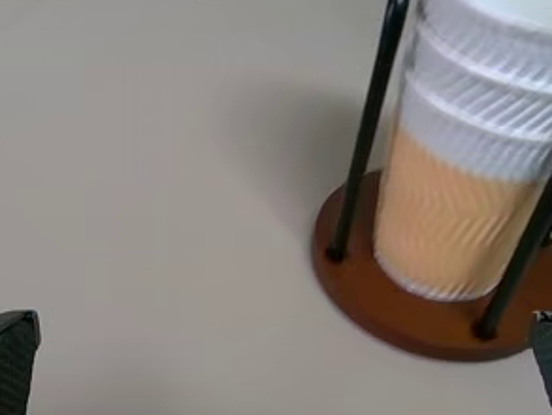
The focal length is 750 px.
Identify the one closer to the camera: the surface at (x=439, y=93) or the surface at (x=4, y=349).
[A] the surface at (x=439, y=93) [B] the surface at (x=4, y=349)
[B] the surface at (x=4, y=349)
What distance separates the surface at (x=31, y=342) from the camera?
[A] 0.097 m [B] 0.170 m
[A] 0.097 m
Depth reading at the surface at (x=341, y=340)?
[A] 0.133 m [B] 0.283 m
[B] 0.283 m
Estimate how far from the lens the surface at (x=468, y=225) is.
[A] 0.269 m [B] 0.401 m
[A] 0.269 m
